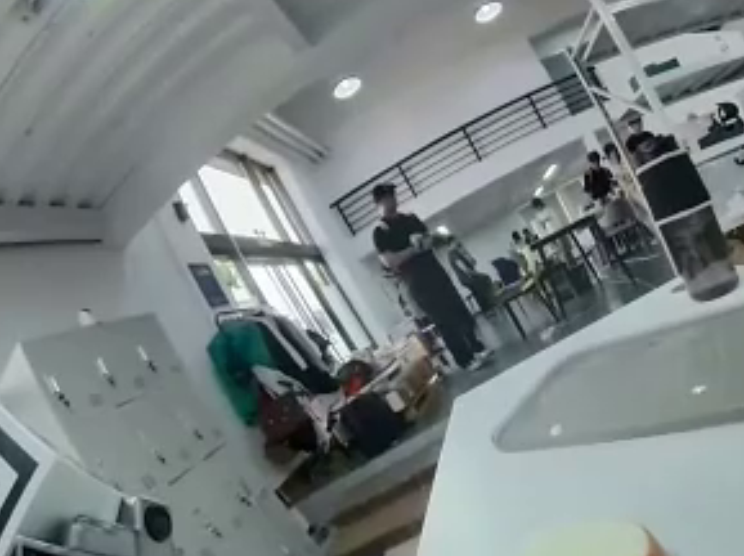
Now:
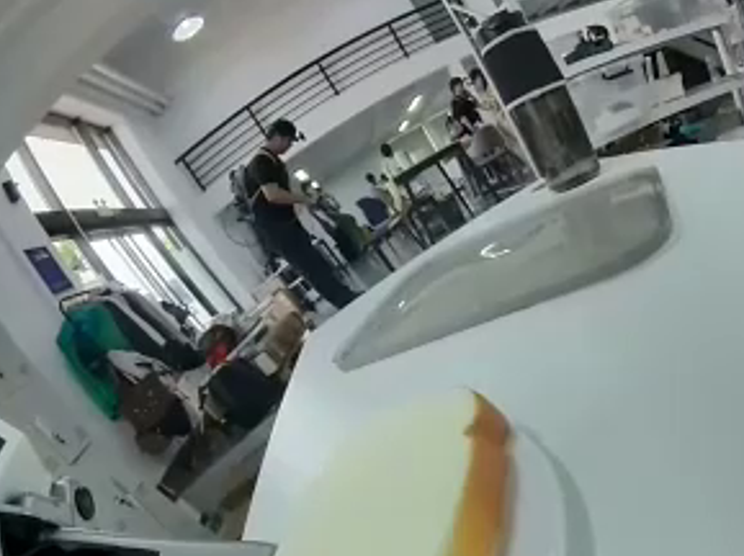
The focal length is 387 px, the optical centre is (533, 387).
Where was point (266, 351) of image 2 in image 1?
[397, 389]
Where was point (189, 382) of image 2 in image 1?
[321, 404]
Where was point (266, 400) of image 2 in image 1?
[389, 434]
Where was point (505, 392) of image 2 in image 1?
[658, 508]
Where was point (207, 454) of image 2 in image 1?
[326, 472]
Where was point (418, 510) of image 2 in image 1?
out of view
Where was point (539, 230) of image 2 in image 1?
[682, 341]
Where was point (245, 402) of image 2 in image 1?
[371, 432]
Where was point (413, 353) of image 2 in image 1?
[569, 448]
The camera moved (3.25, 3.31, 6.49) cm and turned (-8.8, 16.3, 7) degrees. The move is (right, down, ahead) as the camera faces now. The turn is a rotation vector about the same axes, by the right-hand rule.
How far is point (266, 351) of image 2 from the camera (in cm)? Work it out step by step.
Match in image 1: (397, 389)
Lens distortion: too large to triangulate
Depth ≈ 232.9 cm
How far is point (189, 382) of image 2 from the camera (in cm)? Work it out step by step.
Match in image 1: (321, 404)
Lens distortion: too large to triangulate
Depth ≈ 245.8 cm
